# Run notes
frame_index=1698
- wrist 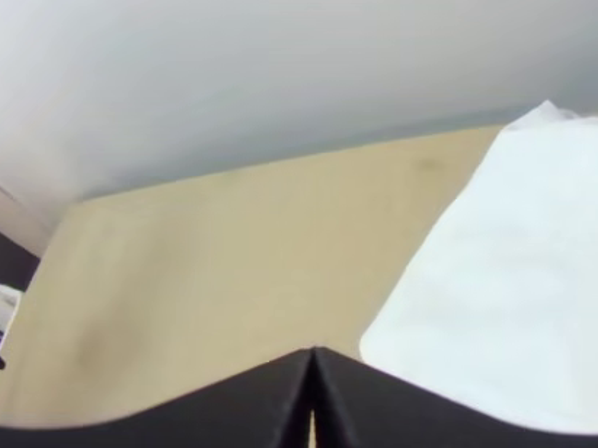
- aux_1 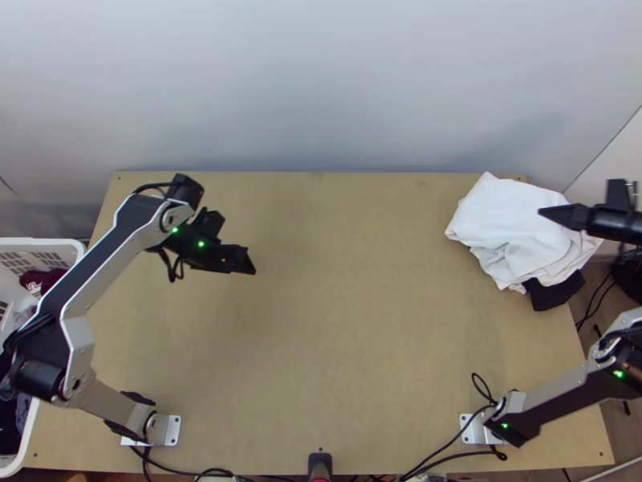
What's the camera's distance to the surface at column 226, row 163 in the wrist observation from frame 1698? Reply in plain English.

About 75 centimetres from the camera.

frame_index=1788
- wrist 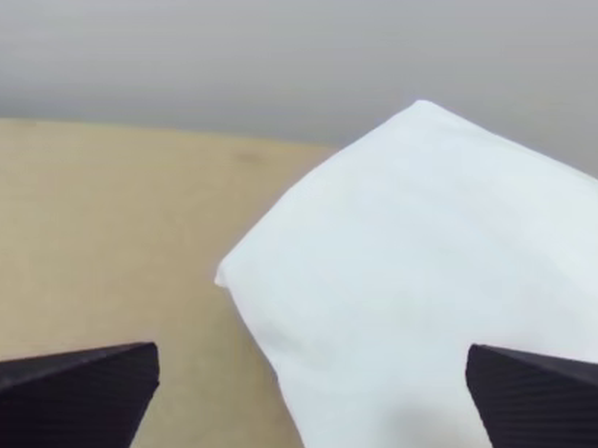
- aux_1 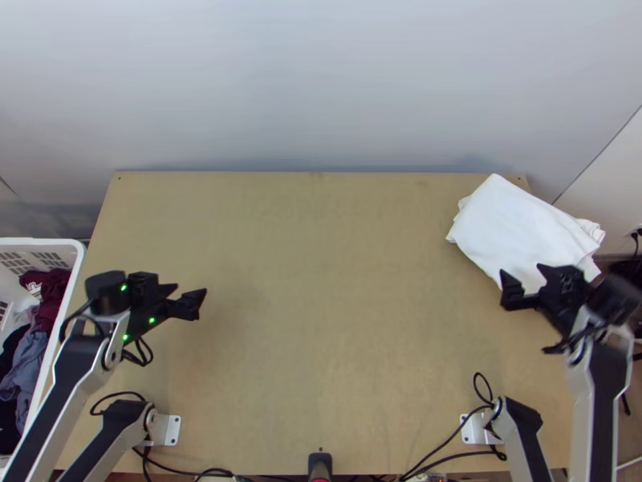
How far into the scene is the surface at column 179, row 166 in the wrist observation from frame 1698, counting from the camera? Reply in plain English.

80 centimetres or so.

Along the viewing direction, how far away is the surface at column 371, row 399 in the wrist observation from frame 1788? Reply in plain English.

That's 20 centimetres.

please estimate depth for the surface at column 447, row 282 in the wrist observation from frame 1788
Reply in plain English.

22 centimetres from the camera.

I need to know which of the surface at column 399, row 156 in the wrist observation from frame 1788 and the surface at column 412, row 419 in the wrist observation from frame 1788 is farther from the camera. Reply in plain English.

The more distant is the surface at column 399, row 156 in the wrist observation from frame 1788.

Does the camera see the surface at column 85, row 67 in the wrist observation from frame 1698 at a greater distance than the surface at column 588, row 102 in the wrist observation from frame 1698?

yep

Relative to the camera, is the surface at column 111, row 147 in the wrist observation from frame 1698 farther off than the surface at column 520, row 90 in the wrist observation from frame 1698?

yep

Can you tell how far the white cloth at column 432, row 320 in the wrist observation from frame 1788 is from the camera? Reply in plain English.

21 centimetres from the camera.

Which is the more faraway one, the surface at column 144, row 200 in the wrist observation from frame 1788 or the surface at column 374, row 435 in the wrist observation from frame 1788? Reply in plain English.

The surface at column 144, row 200 in the wrist observation from frame 1788 is deeper.

